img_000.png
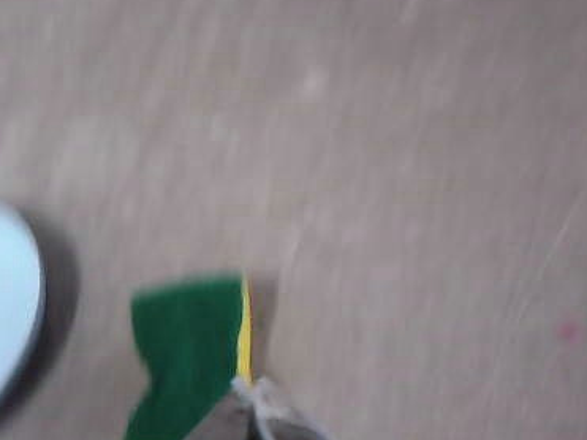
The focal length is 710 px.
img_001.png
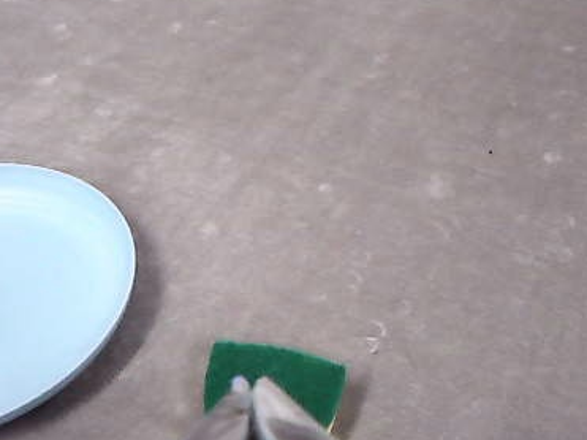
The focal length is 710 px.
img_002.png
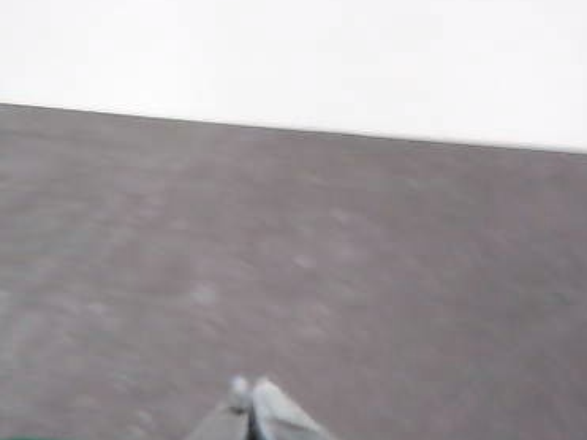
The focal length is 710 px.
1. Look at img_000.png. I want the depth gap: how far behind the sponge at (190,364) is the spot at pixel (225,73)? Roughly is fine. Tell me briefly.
17cm, approximately.
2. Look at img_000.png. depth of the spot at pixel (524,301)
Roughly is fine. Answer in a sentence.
The camera is 36cm from the spot at pixel (524,301).
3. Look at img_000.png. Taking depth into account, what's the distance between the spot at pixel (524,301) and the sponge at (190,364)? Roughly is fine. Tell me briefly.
About 17cm apart.
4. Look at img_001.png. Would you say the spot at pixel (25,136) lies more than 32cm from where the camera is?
yep
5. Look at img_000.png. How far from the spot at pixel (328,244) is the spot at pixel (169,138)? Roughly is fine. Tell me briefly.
Roughly 16cm.
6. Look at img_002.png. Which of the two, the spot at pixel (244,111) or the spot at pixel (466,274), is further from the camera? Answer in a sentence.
The farther one is the spot at pixel (244,111).
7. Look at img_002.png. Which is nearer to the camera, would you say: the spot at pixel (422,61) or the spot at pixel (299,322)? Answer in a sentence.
It looks like the spot at pixel (299,322) is nearer.
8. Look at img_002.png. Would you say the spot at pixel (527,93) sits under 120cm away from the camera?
yep
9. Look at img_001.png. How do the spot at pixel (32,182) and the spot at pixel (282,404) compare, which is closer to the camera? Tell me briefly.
The spot at pixel (282,404), it seems.
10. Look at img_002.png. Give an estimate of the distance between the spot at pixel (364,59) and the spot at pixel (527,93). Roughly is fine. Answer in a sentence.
It's about 17cm.
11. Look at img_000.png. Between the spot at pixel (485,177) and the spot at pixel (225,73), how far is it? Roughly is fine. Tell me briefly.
Looks like 21cm.
